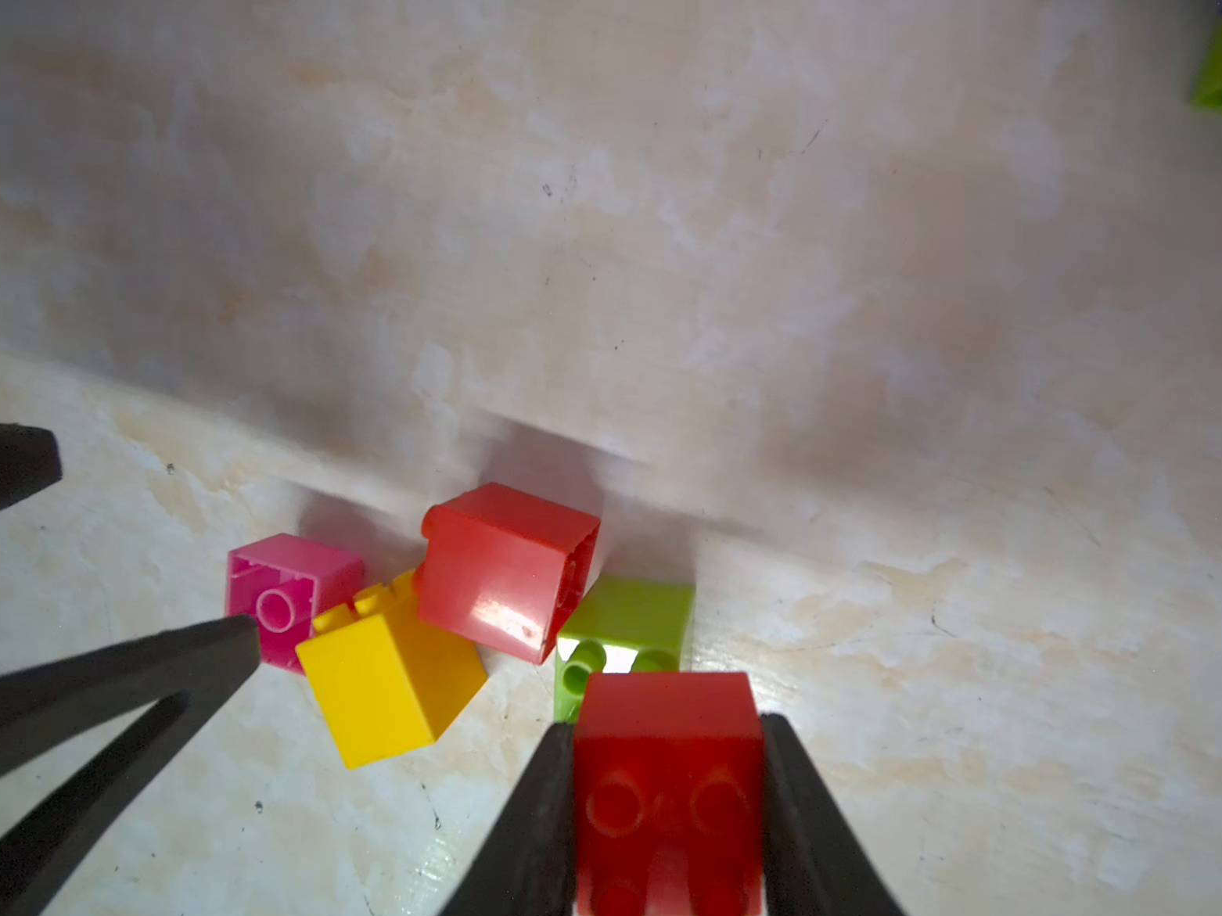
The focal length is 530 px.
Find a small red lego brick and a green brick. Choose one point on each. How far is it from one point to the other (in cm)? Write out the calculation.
Small red lego brick: at (670, 731), depth ~ 8.6 cm
Green brick: at (623, 630), depth ~ 13.7 cm
Offset in the image plane ~ 1.2 cm
Depth offset = 13.7 - 8.6 = 5.1 cm
Distance = sqrt(offset in the image plane**2 + depth offset**2) = sqrt(1.2**2 + 5.1**2) = 5.2 cm
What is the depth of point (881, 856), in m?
0.168
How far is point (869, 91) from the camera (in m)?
0.142
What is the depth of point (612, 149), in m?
0.154
